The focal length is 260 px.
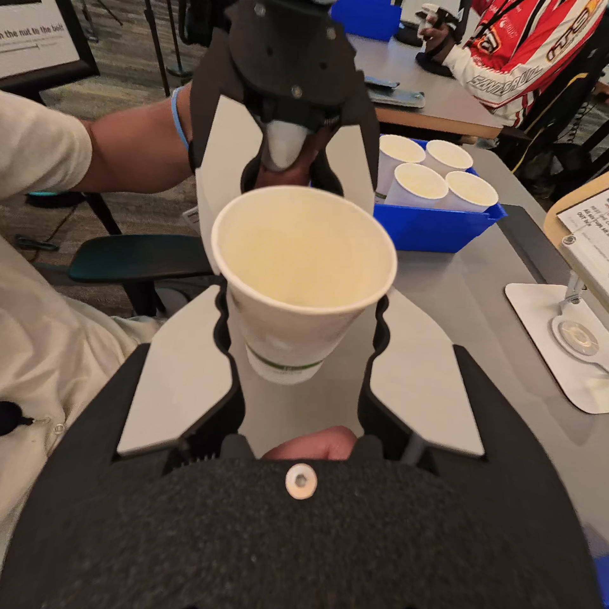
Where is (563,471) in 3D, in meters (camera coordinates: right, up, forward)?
(0.317, -0.205, 0.313)

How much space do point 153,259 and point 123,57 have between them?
3226 millimetres

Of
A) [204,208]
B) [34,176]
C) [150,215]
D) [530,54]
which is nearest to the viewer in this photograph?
[204,208]

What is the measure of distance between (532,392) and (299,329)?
1.409 ft

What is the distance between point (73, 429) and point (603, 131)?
135.66 inches

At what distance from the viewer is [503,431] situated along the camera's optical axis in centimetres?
6.2

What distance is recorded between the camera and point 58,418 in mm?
279

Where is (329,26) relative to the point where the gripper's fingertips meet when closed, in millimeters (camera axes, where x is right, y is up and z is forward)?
(15, 150, 3)

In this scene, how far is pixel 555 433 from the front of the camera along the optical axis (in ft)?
1.108

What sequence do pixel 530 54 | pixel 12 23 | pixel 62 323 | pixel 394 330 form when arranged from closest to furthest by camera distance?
1. pixel 394 330
2. pixel 62 323
3. pixel 12 23
4. pixel 530 54

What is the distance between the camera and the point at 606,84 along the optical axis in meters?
1.842

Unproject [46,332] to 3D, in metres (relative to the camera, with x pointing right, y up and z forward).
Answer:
(-0.307, -0.034, 0.304)

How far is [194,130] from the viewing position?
131mm

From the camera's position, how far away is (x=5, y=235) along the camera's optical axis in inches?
46.11

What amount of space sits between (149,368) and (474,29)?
64.06 inches

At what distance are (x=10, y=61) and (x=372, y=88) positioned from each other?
765mm

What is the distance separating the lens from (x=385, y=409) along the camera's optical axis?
0.220 ft

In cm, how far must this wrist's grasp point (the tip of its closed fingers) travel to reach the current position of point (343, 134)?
9.8

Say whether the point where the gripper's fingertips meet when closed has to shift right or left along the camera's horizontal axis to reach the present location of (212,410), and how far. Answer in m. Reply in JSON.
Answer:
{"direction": "left", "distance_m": 0.023}

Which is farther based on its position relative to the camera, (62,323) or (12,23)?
(12,23)

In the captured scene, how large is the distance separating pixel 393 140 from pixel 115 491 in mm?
564

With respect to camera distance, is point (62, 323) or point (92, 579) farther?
point (62, 323)

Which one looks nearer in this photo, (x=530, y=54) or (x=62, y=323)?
(x=62, y=323)

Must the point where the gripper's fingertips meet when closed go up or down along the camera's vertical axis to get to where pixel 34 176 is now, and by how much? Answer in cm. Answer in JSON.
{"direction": "up", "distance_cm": 13.3}

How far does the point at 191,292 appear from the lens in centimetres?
120.9

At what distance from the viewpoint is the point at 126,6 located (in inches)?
120.59

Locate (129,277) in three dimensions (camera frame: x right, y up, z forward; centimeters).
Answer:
(-27.2, 4.2, 39.8)
